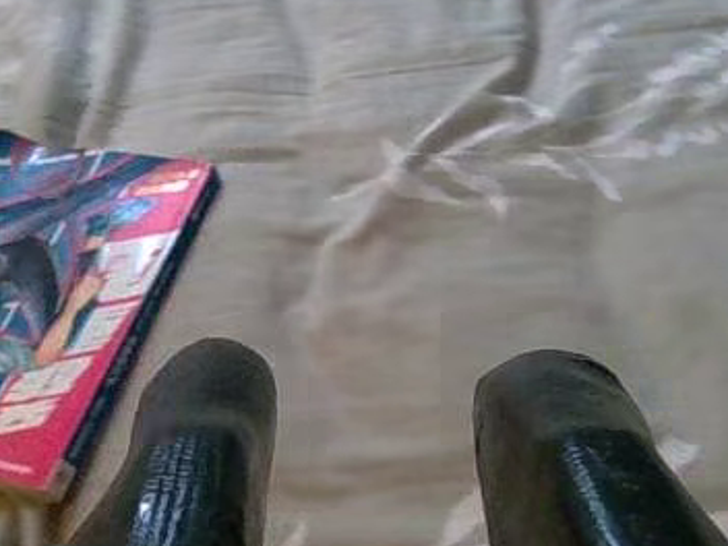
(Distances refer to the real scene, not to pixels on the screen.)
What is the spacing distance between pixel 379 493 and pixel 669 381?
0.449 ft

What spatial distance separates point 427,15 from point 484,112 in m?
0.10

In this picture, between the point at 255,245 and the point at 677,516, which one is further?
the point at 255,245

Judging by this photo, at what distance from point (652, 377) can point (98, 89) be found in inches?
15.60

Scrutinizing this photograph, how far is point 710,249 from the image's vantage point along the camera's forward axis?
1.345 ft

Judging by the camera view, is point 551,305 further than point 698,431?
Yes

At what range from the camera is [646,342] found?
0.38 m

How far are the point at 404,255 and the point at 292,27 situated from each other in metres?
0.22

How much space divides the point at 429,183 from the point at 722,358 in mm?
178

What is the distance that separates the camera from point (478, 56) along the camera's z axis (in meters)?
0.53

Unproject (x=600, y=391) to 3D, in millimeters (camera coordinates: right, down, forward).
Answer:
(25, 13, 89)

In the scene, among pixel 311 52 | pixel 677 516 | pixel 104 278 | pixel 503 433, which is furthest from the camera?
pixel 311 52

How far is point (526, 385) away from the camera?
3.63 inches

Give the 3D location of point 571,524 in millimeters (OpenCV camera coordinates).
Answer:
(17, 21, 67)

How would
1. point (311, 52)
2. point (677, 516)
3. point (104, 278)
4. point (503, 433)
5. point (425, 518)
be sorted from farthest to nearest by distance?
point (311, 52) → point (104, 278) → point (425, 518) → point (503, 433) → point (677, 516)

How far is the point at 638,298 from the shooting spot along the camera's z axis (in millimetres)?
399

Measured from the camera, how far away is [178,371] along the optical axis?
92 millimetres

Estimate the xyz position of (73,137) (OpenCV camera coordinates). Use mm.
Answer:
(-187, -87, 529)

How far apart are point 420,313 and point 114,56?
31.1cm

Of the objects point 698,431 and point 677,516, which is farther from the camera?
point 698,431

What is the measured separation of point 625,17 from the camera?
531mm

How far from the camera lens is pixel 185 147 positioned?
510mm

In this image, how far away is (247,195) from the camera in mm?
479
